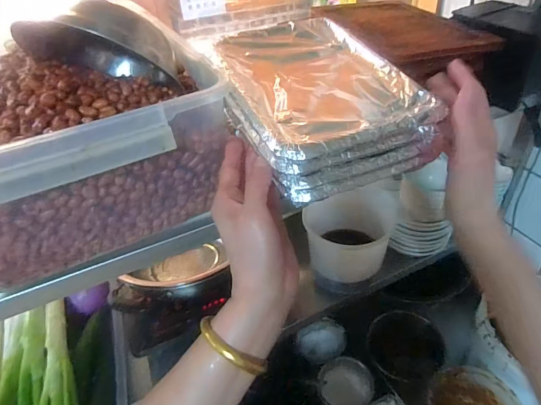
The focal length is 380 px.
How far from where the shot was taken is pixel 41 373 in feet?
1.823

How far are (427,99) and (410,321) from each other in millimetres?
653

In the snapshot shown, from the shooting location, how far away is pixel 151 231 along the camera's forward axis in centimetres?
40.8

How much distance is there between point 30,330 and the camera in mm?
597

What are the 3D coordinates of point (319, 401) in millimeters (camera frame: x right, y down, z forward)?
(102, 408, 776)

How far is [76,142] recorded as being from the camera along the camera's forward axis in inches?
12.09

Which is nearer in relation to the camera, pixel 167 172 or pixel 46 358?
pixel 167 172

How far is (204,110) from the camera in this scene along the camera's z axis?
38.2 centimetres

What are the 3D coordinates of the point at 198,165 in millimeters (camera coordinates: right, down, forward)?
(-70, -36, 389)

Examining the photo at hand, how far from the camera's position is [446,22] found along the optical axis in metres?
0.588

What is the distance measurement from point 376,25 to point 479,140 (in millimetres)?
338

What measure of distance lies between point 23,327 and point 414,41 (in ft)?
2.288

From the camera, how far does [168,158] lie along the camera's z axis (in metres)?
0.361

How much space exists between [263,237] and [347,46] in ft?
0.891

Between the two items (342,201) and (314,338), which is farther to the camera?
(314,338)

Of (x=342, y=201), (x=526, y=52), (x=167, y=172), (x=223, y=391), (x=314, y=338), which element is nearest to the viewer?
(x=223, y=391)

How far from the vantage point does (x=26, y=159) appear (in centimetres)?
29.7

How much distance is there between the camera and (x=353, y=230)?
730 millimetres

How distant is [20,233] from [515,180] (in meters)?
0.837

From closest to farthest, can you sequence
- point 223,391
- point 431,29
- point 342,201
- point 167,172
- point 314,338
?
point 223,391 < point 167,172 < point 431,29 < point 342,201 < point 314,338

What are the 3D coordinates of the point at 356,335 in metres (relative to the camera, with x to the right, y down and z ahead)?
(0.199, 0.305, 0.859)

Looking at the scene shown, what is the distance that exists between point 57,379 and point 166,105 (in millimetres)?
437

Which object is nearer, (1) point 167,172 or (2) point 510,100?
(1) point 167,172
